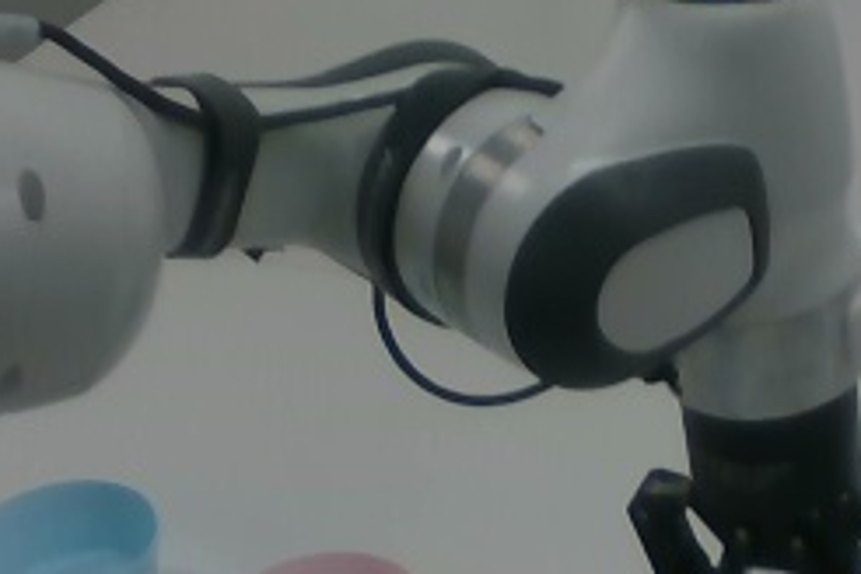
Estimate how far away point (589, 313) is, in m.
0.743
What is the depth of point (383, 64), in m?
0.827
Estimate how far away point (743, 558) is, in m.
0.931
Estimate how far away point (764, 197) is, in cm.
78.4
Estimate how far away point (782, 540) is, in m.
0.922
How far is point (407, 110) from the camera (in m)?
0.800
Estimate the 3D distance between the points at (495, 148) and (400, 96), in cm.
6.2
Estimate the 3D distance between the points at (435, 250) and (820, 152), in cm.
14.8
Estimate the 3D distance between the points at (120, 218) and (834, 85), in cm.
29.6
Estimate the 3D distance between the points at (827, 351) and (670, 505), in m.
0.141
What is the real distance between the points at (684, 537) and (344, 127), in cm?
27.1
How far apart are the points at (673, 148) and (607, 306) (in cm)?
6.2
